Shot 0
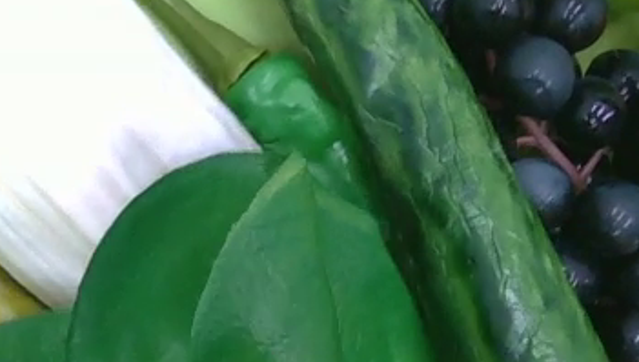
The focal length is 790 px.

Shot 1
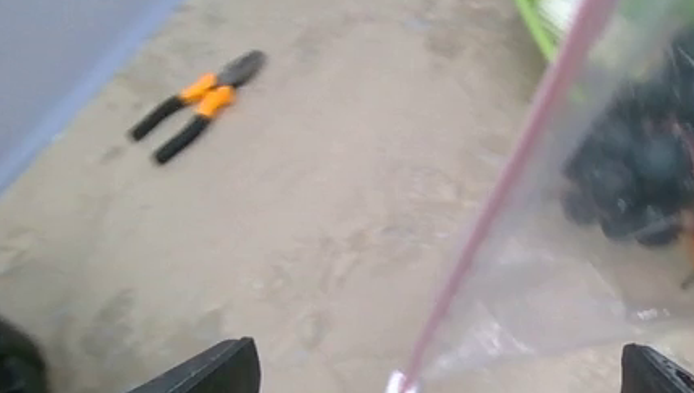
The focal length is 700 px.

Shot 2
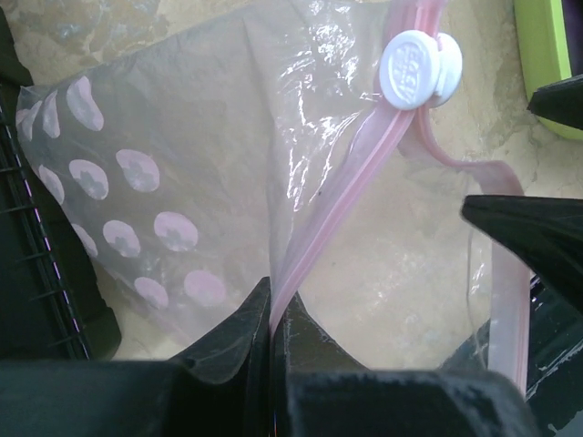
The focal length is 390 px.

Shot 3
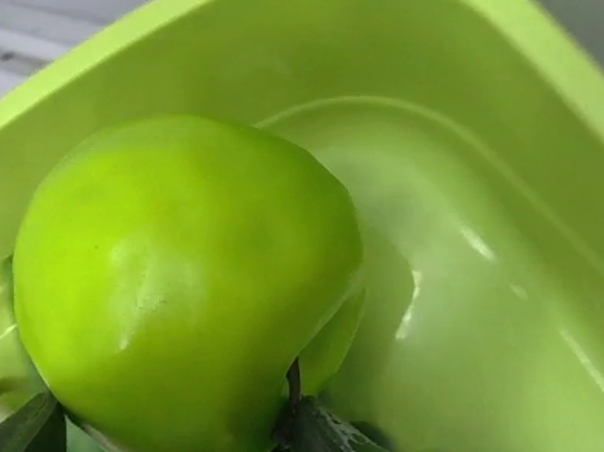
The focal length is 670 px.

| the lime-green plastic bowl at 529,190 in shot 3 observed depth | 0.193 m |
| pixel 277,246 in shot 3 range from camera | 0.124 m |
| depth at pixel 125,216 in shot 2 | 0.230 m |
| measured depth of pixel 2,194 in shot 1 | 0.704 m |
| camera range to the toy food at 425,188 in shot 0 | 0.163 m |
